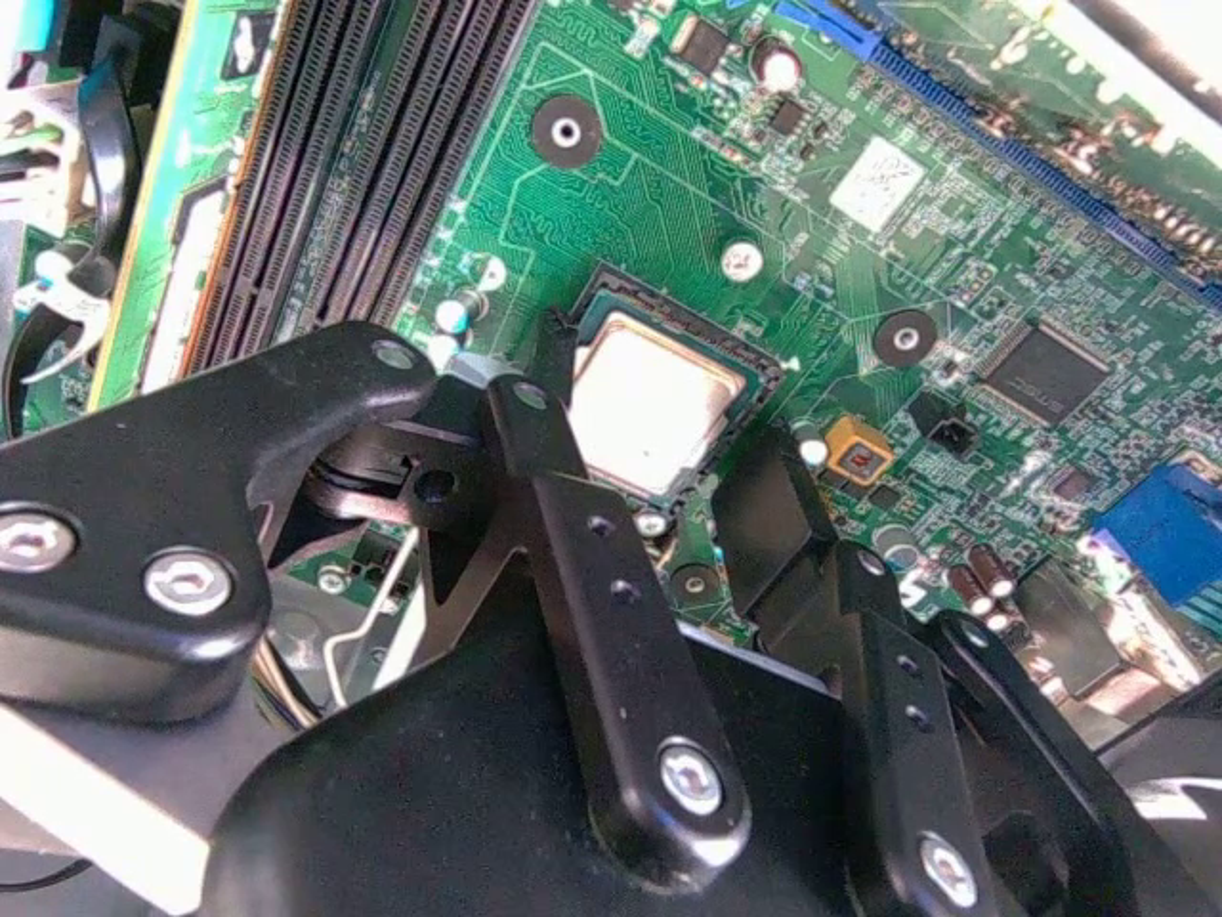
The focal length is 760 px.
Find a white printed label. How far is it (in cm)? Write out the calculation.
Location: (884, 176)
Endpoints: (852, 167), (903, 204)
Span in the image = √((903 − 852)² + (204 − 167)²) = 63 px
Real span ≈ 1.1 cm
Distance from the camera = focal length × real span / span in the image = 760 × 1.1 / 63 = 13.3 cm
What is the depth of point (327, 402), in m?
0.09
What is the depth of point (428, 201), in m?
0.13
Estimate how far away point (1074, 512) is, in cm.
16.8
